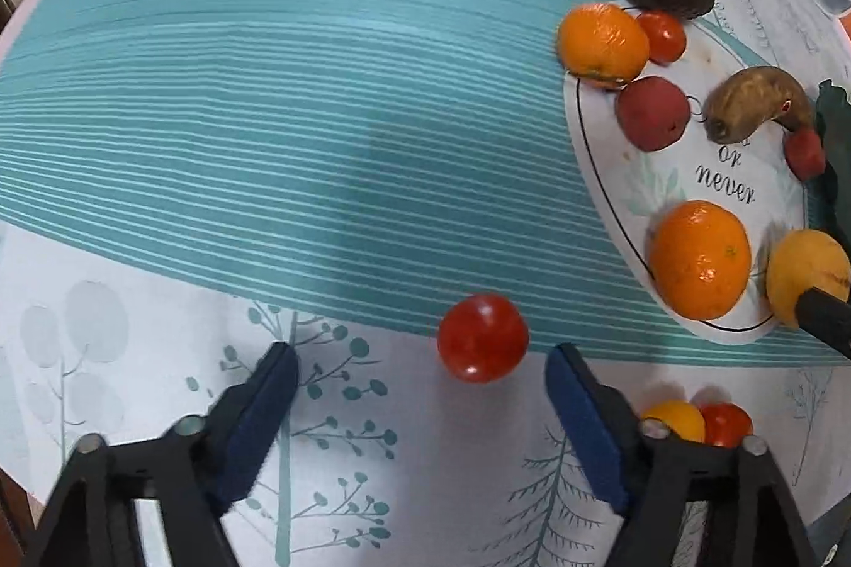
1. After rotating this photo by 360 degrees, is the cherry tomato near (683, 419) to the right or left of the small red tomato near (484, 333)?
right
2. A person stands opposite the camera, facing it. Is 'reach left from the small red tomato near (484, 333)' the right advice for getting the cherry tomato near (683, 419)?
yes
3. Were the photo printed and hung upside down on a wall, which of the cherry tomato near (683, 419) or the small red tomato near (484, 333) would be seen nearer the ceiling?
the cherry tomato
